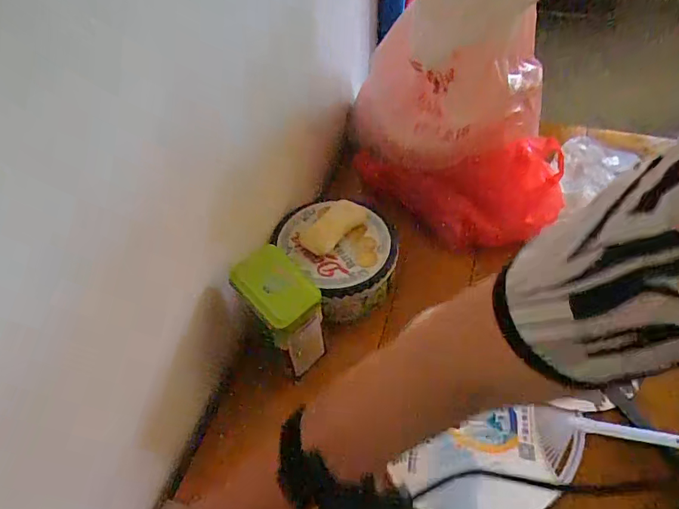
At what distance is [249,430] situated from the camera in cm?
48.3

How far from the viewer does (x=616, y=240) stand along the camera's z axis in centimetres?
20.4

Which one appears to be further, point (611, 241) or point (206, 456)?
point (206, 456)

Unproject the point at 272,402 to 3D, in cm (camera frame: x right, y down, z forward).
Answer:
(-7.0, 15.7, 49.1)

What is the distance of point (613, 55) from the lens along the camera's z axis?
2.167 feet

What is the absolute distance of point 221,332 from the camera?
0.470m

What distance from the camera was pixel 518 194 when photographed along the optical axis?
585 millimetres

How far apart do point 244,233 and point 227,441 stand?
0.405 meters

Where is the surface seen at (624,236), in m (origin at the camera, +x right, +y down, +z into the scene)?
(0.123, -0.008, 0.201)

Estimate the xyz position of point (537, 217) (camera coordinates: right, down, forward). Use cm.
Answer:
(25.4, -4.8, 59.6)

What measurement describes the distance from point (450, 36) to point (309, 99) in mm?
212

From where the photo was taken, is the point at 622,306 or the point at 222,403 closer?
the point at 622,306

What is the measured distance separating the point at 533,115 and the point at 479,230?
0.527ft

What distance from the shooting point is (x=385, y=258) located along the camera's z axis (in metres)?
0.537

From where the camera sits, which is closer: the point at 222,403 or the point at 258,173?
the point at 222,403

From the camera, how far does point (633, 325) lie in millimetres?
202

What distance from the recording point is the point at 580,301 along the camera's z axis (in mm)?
214

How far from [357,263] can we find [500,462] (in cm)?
24.7

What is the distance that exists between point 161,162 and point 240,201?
139 mm

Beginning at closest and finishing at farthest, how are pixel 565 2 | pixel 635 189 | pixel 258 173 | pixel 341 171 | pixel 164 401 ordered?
pixel 635 189
pixel 164 401
pixel 565 2
pixel 341 171
pixel 258 173

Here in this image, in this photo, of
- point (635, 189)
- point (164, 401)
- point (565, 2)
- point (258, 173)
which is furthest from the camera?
point (258, 173)

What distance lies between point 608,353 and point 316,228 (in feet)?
1.250

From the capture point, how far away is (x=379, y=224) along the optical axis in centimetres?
57.0
